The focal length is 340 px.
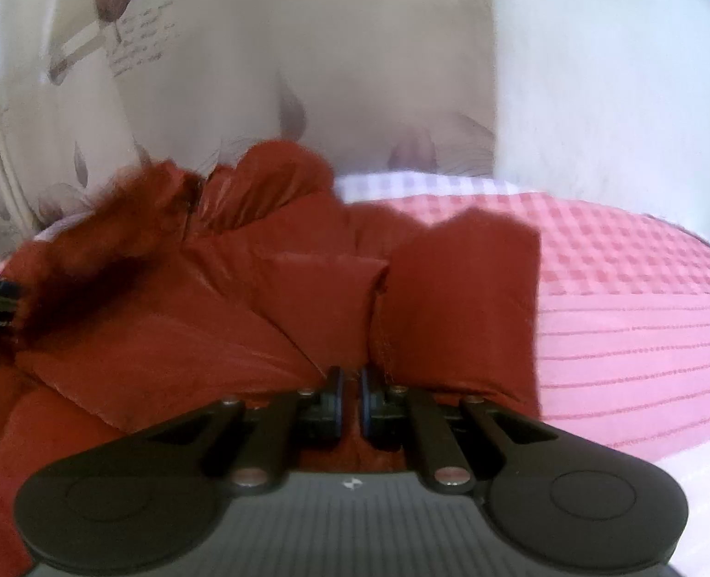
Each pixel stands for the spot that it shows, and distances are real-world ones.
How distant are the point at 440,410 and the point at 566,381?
122 millimetres

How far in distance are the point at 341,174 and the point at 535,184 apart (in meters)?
0.229

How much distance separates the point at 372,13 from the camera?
27.1 centimetres

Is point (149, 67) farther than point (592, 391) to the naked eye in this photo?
Yes

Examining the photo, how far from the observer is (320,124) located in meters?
0.367

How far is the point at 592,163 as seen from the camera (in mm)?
323

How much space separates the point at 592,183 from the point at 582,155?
0.038 metres

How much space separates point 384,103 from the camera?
33.6cm

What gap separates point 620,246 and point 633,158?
6.33 inches

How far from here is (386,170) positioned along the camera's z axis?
383 millimetres

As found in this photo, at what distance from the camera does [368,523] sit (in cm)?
4.4

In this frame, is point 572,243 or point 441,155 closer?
point 572,243

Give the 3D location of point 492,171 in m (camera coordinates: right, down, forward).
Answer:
(0.156, -0.133, 0.356)

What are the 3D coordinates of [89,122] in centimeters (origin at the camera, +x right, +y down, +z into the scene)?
(-46.5, -29.5, 42.4)

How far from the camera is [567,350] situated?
0.584 ft

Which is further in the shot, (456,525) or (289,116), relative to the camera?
(289,116)

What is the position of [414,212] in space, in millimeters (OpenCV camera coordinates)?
(56, -71, 316)

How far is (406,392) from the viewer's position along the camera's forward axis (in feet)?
0.317

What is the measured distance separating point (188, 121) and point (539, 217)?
44.3cm

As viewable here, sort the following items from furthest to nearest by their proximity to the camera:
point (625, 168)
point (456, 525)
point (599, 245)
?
point (625, 168), point (599, 245), point (456, 525)

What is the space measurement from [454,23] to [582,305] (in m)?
0.292

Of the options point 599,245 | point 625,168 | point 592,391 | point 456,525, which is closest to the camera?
point 456,525

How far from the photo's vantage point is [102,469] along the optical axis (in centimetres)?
4.7
